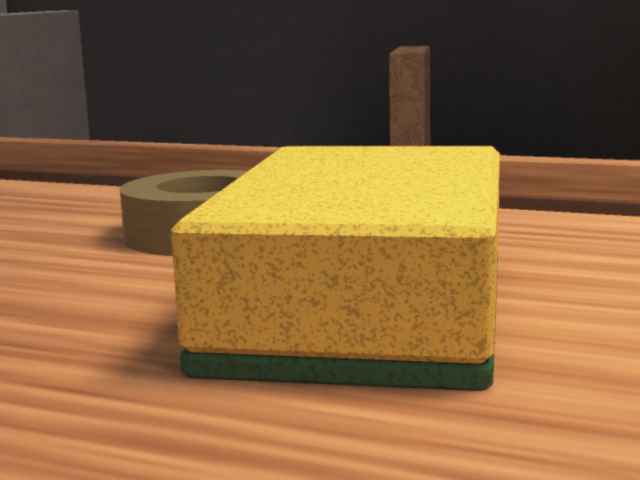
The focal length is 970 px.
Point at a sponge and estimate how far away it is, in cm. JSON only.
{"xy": [345, 270], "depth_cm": 20.7}
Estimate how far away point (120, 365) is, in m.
0.230
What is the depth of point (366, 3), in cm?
346.6
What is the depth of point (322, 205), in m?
0.225
